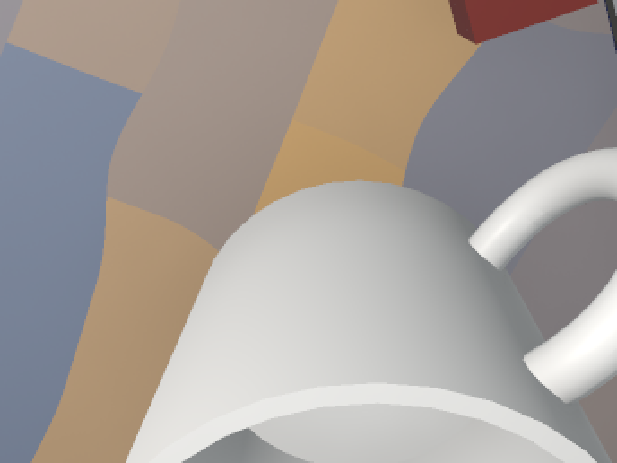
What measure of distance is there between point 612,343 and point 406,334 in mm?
29

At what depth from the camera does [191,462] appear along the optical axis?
165 millimetres

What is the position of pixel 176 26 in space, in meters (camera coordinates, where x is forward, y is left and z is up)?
(0.171, 0.030, 0.047)

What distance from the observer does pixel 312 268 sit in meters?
0.131

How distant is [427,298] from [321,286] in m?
0.018

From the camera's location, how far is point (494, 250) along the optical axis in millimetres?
157

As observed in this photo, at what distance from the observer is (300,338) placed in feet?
0.350

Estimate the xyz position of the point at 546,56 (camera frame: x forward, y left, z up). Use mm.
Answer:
(170, -55, 40)

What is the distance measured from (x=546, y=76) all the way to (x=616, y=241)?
47 mm

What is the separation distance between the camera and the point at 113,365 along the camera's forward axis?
0.202 meters

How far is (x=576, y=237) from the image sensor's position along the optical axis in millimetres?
184

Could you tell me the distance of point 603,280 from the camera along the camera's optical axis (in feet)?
0.616

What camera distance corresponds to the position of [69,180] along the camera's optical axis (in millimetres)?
185

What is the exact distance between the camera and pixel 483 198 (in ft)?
0.596

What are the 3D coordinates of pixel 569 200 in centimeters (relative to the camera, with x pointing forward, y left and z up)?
(14.6, -5.3, 0.6)
